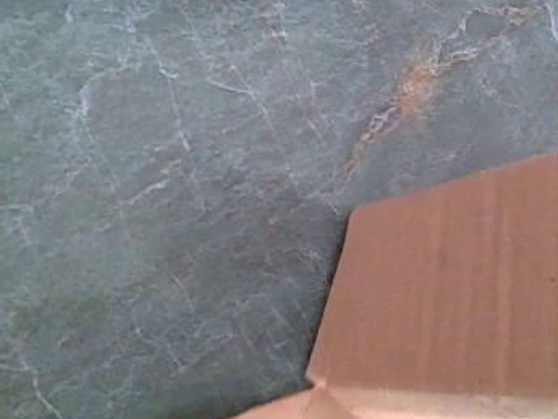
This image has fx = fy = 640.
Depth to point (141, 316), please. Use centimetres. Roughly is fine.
It's roughly 12 cm from the lens.
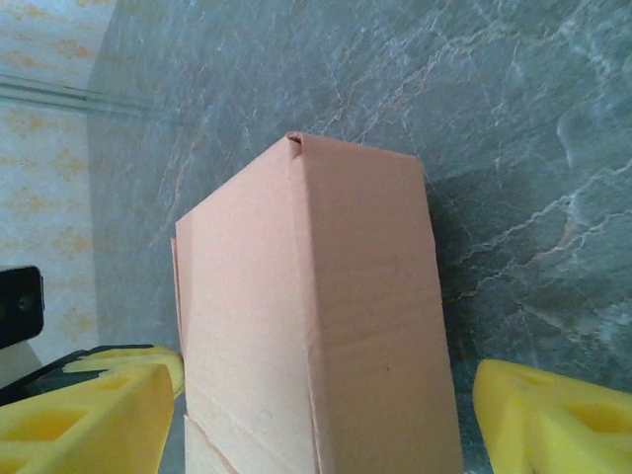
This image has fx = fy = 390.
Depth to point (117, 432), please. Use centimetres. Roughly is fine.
It's roughly 7 cm from the lens.
